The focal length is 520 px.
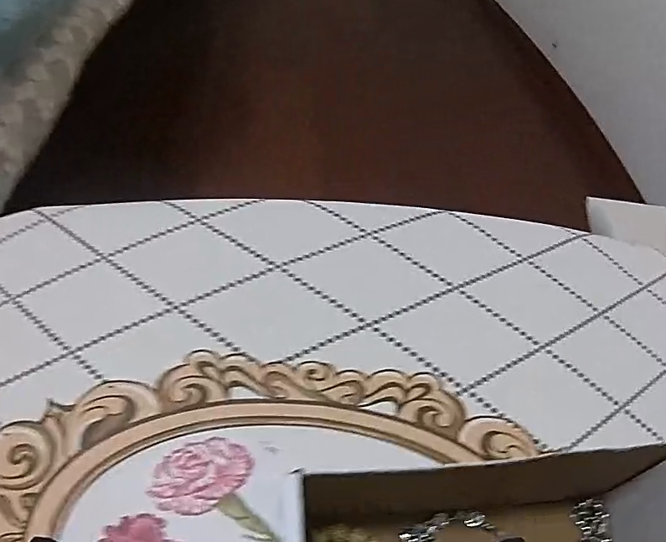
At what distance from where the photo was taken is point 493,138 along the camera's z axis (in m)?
1.243

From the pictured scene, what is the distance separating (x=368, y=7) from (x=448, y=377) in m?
1.775

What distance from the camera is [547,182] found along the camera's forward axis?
46.04 inches

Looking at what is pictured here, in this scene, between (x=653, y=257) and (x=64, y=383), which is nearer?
(x=64, y=383)

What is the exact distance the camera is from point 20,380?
0.239 metres

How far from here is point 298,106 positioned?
1.220m

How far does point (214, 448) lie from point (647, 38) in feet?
4.201

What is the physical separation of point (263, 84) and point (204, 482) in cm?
121.1

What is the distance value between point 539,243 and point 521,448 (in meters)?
0.157

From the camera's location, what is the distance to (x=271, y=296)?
29.0cm

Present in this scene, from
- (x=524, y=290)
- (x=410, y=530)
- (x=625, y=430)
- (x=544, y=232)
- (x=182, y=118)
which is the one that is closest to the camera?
(x=410, y=530)

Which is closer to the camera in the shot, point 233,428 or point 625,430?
point 233,428

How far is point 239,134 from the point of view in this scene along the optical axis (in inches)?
44.35

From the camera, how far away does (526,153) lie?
1229 mm

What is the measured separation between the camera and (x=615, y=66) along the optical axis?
1.120m

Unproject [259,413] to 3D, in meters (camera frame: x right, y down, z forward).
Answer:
(-0.036, 0.069, 0.244)

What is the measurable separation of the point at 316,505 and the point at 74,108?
50.43 inches

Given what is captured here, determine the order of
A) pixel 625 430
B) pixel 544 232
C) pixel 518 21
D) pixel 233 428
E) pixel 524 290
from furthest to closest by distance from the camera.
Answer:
pixel 518 21 → pixel 544 232 → pixel 524 290 → pixel 625 430 → pixel 233 428

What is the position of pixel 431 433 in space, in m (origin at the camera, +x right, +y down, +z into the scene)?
(0.051, 0.080, 0.248)

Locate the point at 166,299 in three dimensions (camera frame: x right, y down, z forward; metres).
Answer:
(-0.094, 0.014, 0.281)

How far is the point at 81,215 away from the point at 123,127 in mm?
908

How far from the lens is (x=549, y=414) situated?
26.3 centimetres

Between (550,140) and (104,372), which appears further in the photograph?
(550,140)
